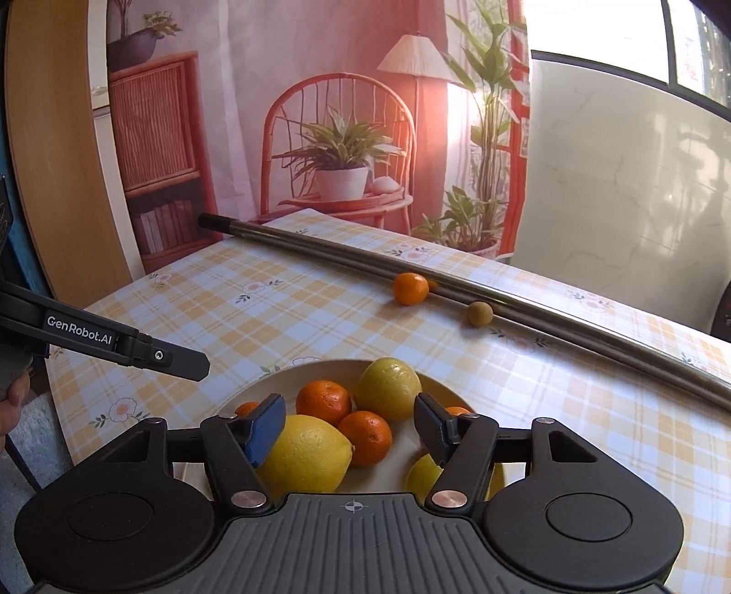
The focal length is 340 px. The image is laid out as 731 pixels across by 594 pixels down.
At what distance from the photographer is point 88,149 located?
75.8cm

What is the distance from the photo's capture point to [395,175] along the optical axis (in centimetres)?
84.6

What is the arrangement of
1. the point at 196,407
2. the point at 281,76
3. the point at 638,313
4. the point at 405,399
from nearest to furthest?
the point at 405,399, the point at 196,407, the point at 638,313, the point at 281,76

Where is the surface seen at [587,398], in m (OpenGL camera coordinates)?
(0.208, -0.068, -0.240)

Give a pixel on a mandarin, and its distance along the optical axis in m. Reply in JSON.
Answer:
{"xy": [411, 289], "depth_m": 0.357}

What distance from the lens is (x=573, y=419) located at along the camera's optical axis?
0.223m

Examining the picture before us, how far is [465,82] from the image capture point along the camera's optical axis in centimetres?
75.7

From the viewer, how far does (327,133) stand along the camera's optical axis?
720mm

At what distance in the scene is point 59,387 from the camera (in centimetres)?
26.8

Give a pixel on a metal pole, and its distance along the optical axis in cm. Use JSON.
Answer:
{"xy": [548, 310], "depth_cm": 30.4}

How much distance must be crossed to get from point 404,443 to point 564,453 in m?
0.158

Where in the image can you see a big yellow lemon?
[306,457]

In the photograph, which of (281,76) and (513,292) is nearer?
(513,292)

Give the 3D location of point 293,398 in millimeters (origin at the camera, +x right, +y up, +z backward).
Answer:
(-41, -58, -250)

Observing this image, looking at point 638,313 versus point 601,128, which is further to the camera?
point 601,128

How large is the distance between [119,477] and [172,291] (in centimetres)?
42.0

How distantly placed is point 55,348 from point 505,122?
123.6cm

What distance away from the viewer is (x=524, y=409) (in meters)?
0.240

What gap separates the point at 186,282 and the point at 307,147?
18.35 inches

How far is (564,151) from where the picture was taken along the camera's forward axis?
38.17 inches

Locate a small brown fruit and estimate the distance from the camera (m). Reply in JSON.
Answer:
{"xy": [479, 314], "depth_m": 0.325}

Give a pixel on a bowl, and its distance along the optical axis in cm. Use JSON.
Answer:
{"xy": [293, 372], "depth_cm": 25.4}

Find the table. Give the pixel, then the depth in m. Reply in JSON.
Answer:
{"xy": [570, 412], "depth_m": 0.230}
